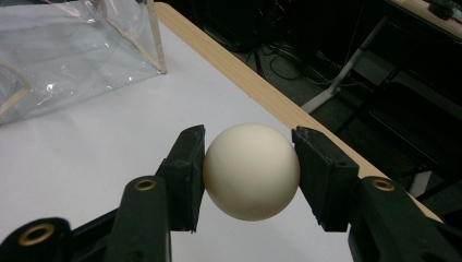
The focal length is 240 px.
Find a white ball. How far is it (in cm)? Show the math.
Pixel: (251, 161)
Endpoints: (204, 171), (299, 171)
Span in the image = 299 - 204 = 95 px
Physical span: about 3.5 cm
Depth = focal length * physical span / span in the image = 240 * 3.5 / 95 = 8.8 cm
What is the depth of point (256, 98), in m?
0.470
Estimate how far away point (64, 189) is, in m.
0.259
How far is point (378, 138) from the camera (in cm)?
146.9
